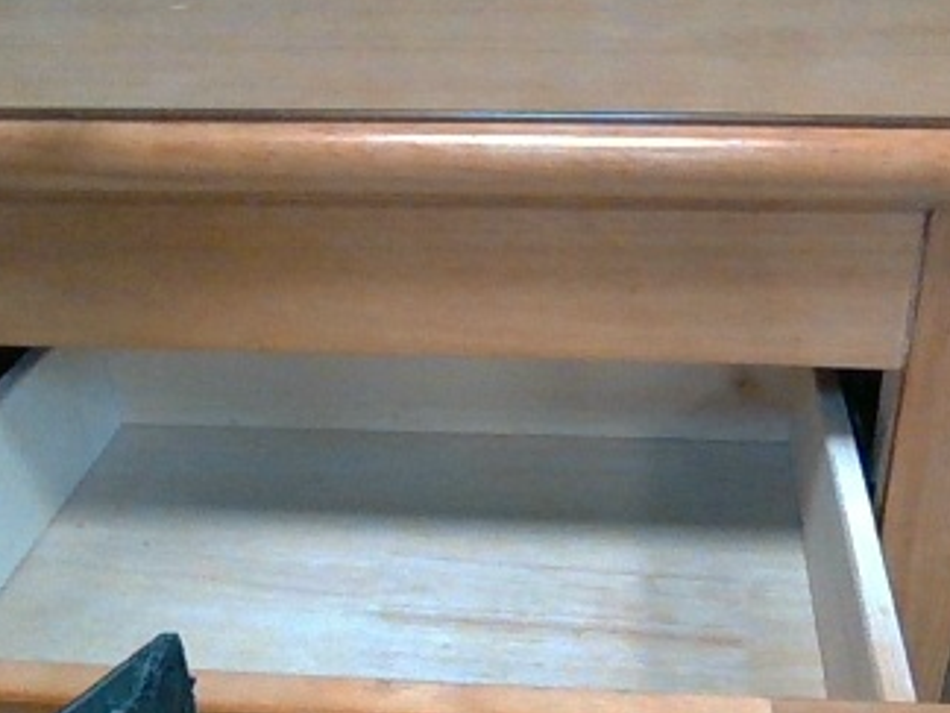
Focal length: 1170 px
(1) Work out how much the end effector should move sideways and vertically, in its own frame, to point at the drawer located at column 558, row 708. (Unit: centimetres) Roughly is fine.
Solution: Move 1 centimetre left and 13 centimetres down.
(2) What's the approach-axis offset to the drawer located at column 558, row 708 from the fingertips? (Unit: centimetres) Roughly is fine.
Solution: Estimated 13 centimetres.
